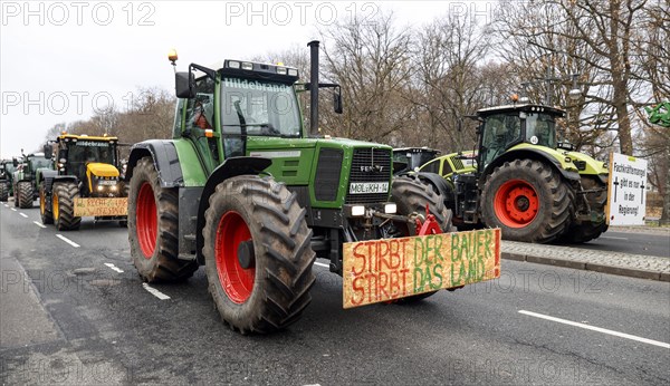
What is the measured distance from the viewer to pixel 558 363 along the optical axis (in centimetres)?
388

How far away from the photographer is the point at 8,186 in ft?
105

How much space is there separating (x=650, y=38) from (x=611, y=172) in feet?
34.3

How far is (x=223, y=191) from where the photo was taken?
451cm

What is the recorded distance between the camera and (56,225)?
13047mm

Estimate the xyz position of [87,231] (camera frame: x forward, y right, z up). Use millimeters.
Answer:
(12266, -5929, -923)

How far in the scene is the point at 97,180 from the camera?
13383mm

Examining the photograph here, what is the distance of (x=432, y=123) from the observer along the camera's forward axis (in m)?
36.1

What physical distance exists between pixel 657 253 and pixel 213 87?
330 inches

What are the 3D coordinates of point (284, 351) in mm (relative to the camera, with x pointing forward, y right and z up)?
(4000, -397, -1244)

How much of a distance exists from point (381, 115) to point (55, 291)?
86.8 feet

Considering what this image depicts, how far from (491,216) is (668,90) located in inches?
371

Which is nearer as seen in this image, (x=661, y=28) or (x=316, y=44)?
(x=316, y=44)

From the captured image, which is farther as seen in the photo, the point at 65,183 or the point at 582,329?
the point at 65,183

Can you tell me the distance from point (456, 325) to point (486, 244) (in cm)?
83

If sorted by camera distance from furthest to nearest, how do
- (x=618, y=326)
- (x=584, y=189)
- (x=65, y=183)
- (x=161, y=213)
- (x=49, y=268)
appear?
(x=65, y=183)
(x=584, y=189)
(x=49, y=268)
(x=161, y=213)
(x=618, y=326)

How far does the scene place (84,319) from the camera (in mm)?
4832

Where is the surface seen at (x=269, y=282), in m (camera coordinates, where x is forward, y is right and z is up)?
(3.93, -0.50, -0.69)

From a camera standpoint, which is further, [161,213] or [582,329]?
[161,213]

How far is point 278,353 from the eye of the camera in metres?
3.98

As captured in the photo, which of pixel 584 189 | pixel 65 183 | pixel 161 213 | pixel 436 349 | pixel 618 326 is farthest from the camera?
pixel 65 183

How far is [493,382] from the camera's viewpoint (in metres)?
3.52

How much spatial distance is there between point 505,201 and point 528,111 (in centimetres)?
190
